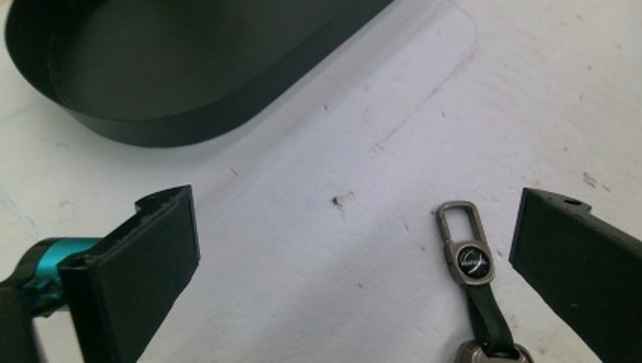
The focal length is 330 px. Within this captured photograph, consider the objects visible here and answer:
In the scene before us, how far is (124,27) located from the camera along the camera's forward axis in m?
0.20

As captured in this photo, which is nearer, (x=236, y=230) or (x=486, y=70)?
(x=236, y=230)

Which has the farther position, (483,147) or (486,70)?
(486,70)

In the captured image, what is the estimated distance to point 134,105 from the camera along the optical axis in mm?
186

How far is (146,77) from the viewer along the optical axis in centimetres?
19.3

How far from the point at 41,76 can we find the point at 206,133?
96 mm

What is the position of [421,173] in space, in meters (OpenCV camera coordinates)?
(0.056, -0.005, 0.183)

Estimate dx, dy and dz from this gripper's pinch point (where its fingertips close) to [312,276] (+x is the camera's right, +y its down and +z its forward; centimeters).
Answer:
(-1.4, 3.9, 4.7)

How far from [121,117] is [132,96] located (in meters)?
0.01

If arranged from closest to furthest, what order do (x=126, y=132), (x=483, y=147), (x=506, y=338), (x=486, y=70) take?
(x=506, y=338)
(x=126, y=132)
(x=483, y=147)
(x=486, y=70)

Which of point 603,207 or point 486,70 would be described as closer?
point 603,207

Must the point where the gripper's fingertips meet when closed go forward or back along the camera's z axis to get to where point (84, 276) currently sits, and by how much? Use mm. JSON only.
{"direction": "back", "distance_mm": 60}

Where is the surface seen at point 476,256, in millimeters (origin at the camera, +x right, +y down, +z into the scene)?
(76, 37, 160)

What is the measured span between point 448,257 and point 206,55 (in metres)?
0.18

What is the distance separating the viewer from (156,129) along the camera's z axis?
0.16m

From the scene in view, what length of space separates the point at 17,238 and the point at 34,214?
13 millimetres

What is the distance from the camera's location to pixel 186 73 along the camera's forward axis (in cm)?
19.6

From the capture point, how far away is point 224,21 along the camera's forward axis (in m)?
0.21

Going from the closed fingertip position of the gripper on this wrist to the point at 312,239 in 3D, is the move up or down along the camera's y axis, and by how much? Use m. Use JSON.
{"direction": "down", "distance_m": 0.022}

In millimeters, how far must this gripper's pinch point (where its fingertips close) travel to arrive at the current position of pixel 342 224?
59

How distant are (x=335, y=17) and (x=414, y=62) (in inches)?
2.30

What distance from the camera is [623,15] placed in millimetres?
236

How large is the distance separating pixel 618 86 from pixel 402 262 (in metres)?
0.19

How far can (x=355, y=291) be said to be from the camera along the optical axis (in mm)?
159

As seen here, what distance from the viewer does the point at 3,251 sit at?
157 millimetres

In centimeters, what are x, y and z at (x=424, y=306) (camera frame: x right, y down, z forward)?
(5.0, 6.0, 15.8)

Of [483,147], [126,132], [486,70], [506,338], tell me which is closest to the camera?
[506,338]
